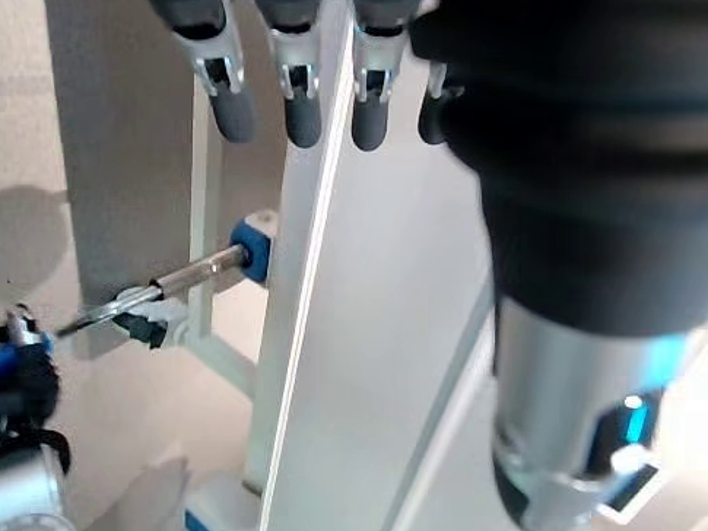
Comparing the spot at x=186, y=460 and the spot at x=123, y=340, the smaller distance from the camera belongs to the spot at x=123, y=340.
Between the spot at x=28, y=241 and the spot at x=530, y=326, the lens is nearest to the spot at x=530, y=326.
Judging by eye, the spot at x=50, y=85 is 0.550 m from the camera.
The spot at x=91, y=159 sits 0.624 m from the camera.
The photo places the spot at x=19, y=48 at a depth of 0.512 m.
